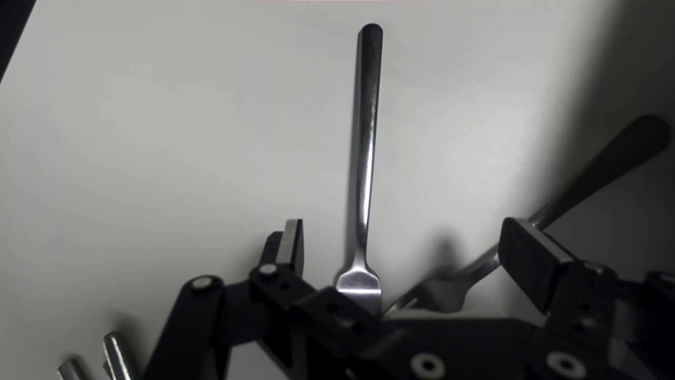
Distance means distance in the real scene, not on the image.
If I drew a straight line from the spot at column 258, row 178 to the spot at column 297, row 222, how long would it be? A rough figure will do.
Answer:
roughly 2 in
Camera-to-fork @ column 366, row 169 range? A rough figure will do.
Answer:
roughly 8 in
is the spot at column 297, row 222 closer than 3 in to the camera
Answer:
no
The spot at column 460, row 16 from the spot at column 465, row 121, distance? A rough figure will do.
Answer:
roughly 2 in
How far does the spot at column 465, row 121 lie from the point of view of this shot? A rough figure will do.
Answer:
roughly 8 in
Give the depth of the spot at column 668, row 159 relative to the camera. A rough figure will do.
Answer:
roughly 8 in
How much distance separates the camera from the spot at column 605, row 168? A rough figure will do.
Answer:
roughly 8 in
